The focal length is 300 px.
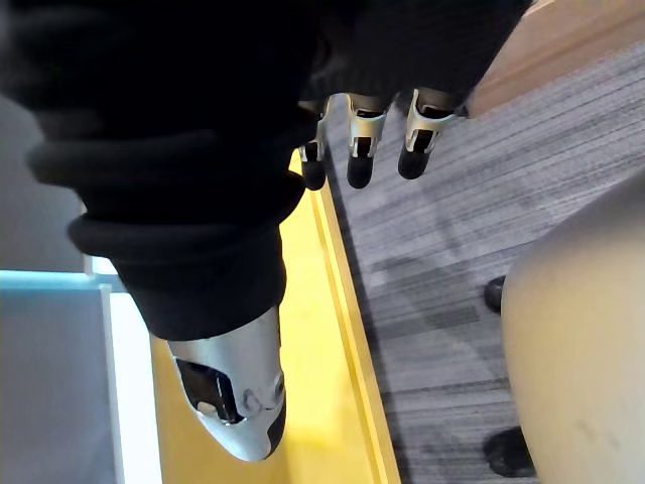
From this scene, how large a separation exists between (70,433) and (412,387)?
81.5 centimetres

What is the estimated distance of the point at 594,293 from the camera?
100 mm

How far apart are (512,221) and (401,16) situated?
596mm

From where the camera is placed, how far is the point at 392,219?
652 millimetres

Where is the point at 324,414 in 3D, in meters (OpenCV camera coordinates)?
(0.013, 0.249, 0.469)

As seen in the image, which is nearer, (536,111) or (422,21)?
(422,21)

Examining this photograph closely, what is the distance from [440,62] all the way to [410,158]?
110 mm

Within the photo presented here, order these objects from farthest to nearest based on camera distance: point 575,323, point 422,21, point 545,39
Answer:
point 545,39, point 575,323, point 422,21

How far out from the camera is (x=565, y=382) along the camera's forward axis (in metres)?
0.104

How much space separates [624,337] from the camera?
3.56 inches

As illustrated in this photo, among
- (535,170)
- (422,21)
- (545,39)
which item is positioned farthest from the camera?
(535,170)

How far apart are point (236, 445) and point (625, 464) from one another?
0.368 ft

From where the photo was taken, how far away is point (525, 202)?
538 mm

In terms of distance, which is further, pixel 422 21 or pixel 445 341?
pixel 445 341

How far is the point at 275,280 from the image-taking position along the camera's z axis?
63 millimetres

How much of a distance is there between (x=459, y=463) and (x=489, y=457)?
53 millimetres

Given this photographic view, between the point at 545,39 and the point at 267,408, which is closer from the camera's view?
the point at 267,408

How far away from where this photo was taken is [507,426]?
51.5 cm

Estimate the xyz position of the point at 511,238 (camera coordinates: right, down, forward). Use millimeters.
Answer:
(347, -25, 542)

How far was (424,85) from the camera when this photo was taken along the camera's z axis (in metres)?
0.073

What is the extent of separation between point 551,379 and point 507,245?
50.7cm

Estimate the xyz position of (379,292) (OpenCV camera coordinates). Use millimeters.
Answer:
(136, 86, 650)

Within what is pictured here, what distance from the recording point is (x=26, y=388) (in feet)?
2.261
